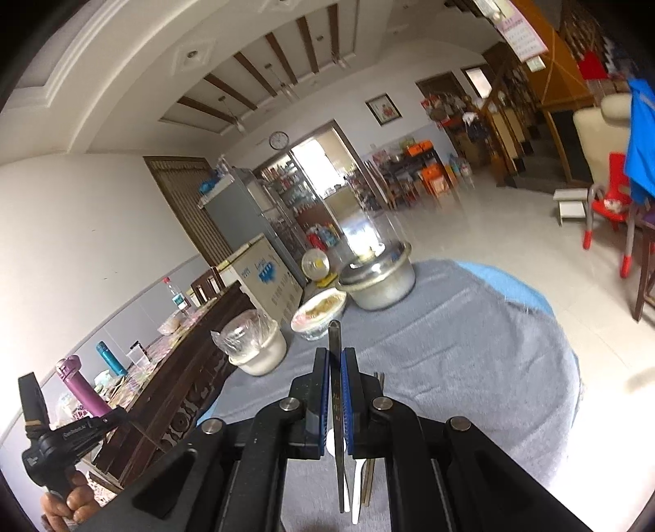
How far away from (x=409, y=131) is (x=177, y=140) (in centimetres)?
394.0

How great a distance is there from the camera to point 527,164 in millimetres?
1939

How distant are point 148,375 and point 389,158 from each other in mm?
4450

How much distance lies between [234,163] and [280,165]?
937 mm

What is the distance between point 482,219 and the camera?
207.8cm

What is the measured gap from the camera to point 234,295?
1.070m

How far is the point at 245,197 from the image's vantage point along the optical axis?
283.6 cm

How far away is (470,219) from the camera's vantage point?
7.250 feet

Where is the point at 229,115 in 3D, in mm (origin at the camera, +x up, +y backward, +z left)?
(2629, -2913, 1542)

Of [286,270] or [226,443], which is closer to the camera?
[226,443]

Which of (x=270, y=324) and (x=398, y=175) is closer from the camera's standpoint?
(x=270, y=324)

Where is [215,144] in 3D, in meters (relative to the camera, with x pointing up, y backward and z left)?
(2.500, -3.508, 2.008)

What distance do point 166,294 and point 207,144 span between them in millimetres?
2923

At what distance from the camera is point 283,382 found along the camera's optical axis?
0.584m

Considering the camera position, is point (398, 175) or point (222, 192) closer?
point (222, 192)

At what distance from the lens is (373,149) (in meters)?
4.118

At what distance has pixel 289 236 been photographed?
347.2 centimetres

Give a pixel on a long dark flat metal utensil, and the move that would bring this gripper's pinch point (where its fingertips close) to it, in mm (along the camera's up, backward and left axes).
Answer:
[335,340], offset (10, 2, -1)
